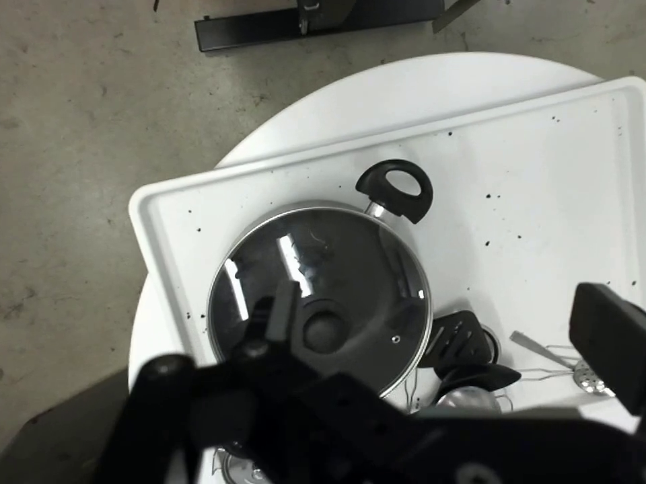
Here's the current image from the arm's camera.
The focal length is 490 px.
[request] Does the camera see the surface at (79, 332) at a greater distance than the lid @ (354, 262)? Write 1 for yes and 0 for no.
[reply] 1
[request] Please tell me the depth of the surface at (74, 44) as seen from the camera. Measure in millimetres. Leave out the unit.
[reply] 1338
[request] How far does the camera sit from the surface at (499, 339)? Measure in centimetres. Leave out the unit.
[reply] 69
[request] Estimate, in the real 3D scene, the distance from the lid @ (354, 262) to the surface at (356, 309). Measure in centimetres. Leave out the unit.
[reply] 6
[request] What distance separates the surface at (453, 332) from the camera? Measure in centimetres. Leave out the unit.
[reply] 65
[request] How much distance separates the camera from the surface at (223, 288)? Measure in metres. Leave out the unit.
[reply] 0.58
